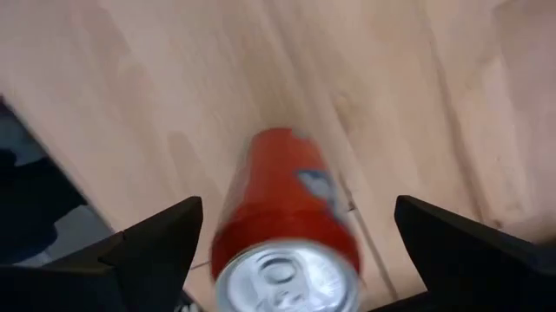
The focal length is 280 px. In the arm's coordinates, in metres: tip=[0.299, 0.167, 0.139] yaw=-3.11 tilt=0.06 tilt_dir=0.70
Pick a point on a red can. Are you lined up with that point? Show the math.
Red can: pixel (285, 230)
Spot straight below the gripper: (302, 205)
Offset right in the picture ~ -0.007 m
Offset up in the picture ~ 0.001 m
Picture right, in the arm's axes = (cos(yaw), sin(yaw)) = (cos(-3.11), sin(-3.11)) = (-1.000, -0.032)
Picture up, in the arm's axes = (-sin(yaw), cos(yaw)) = (0.032, -1.000)
Move = offset right * picture right + offset up * picture up = -0.007 * (-1.000, -0.032) + 0.001 * (0.032, -1.000) = (0.007, -0.001) m
Target = tip + move = (0.299, 0.167) + (0.007, -0.001) = (0.306, 0.166) m
Distance to move = sqrt(0.007**2 + (-0.001)**2) = 0.007 m
Lined up (within 0.02 m)? 0.007 < 0.02, so yes
